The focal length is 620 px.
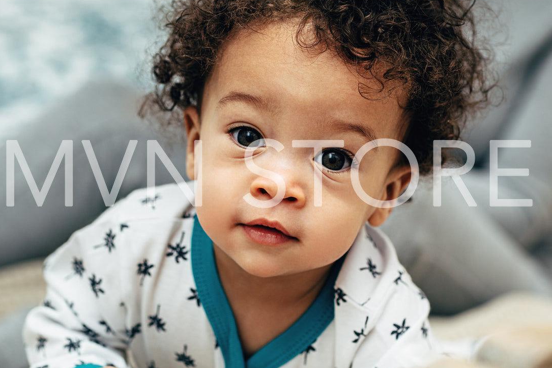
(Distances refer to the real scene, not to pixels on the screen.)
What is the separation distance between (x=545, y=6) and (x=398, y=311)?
85 centimetres

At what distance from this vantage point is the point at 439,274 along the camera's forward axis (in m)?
0.75

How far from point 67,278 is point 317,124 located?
235mm

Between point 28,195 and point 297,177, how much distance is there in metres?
0.50

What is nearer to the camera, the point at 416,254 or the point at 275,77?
the point at 275,77

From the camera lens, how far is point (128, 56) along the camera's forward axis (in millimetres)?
1381

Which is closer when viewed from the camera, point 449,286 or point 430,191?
point 430,191

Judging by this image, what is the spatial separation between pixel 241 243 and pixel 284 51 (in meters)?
0.12

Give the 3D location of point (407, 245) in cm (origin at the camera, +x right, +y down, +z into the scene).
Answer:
(15, 7, 70)

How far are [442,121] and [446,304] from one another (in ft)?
1.41

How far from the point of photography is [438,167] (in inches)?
18.3

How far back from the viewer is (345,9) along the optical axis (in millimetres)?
384

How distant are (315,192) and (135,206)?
0.54 feet

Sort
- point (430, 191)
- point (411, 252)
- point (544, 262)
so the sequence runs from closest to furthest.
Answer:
point (430, 191), point (411, 252), point (544, 262)

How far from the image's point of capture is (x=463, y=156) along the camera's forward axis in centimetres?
52

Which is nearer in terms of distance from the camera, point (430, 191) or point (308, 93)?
point (308, 93)

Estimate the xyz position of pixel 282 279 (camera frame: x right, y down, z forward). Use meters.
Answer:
(0.00, 0.07, 0.45)

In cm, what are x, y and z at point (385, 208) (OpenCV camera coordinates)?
(8, 2, 46)

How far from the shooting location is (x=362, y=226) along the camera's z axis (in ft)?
1.47

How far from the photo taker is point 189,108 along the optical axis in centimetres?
46

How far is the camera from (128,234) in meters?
0.46

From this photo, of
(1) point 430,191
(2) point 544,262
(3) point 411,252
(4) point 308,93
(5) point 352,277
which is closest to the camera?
(4) point 308,93

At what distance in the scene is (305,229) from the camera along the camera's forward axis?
380mm
